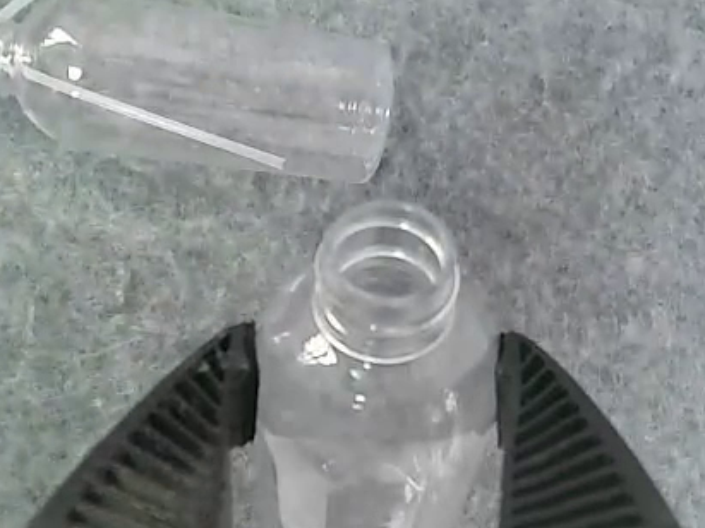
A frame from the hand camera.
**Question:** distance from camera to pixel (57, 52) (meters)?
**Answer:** 0.214 meters.

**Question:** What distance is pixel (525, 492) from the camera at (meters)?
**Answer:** Pixel (525, 492) sits about 0.100 meters away.

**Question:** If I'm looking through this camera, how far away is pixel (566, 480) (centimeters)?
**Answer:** About 9.9 centimeters.

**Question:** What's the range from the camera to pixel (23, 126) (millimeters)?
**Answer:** Approximately 226 millimeters.

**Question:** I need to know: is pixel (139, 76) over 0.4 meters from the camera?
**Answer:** No.

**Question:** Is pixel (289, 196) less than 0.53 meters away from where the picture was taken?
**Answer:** Yes.

